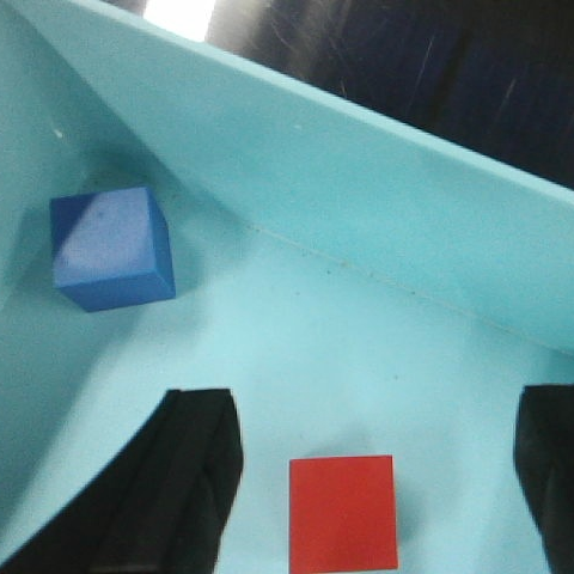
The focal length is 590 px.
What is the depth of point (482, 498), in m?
0.239
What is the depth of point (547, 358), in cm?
26.4
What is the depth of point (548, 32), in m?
0.335
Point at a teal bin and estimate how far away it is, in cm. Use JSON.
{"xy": [379, 280], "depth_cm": 26.7}
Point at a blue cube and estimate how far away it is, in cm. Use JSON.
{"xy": [113, 263], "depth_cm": 21.9}
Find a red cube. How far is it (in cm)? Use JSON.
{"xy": [341, 495], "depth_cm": 20.2}
